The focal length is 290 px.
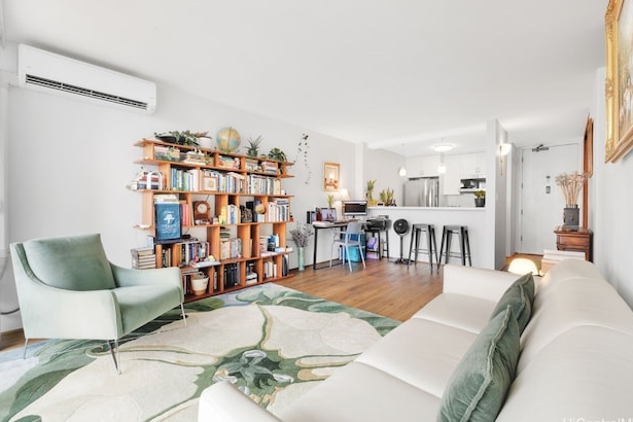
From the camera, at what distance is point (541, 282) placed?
161cm

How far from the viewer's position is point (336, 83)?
3.22 metres

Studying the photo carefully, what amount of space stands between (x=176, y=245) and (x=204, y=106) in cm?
183

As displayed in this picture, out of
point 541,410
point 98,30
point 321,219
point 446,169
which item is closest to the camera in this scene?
point 541,410

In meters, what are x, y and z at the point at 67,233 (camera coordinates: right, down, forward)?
(-2.42, 0.21, 2.80)

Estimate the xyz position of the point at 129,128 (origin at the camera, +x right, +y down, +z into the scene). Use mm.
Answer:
(-2042, -905, 3129)

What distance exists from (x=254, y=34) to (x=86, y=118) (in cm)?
196

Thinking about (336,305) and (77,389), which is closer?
(77,389)

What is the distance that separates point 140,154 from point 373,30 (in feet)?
8.93

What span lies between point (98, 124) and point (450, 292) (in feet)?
12.0

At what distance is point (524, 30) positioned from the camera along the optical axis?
2.21 meters

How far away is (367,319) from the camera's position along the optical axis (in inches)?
108

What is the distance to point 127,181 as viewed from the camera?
3.13m

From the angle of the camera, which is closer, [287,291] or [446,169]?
[287,291]

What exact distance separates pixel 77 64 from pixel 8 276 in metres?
1.98

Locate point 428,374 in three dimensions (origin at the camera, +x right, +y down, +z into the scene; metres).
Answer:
(0.46, 0.66, 1.16)

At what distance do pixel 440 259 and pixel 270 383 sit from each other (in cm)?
430

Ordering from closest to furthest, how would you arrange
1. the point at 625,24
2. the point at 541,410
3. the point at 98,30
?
the point at 541,410
the point at 625,24
the point at 98,30

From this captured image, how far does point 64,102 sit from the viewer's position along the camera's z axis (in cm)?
276

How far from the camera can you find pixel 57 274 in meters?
2.14

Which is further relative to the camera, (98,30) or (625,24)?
(98,30)

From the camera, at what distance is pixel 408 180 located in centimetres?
779

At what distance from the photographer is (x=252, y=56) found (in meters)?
2.63
